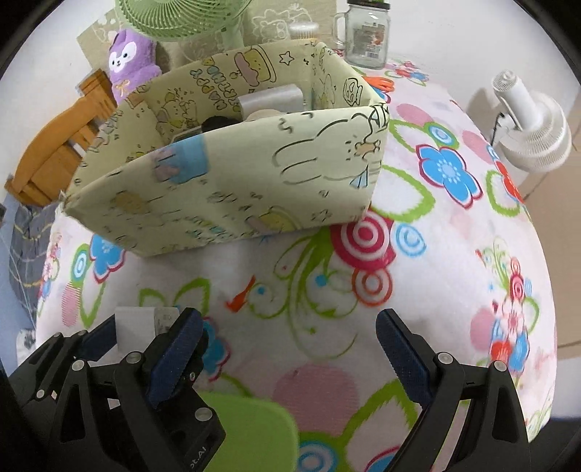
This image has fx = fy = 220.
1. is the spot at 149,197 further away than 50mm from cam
Yes
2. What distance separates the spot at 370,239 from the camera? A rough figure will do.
Somewhere near 159mm.
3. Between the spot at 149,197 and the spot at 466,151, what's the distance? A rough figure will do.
Estimated: 313mm.
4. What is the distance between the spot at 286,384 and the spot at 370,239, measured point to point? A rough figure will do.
Approximately 118mm.
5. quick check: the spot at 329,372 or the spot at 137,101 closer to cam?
The spot at 329,372.
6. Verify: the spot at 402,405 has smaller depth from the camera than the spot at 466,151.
Yes
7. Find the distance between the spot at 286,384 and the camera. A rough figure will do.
Depth: 126mm.
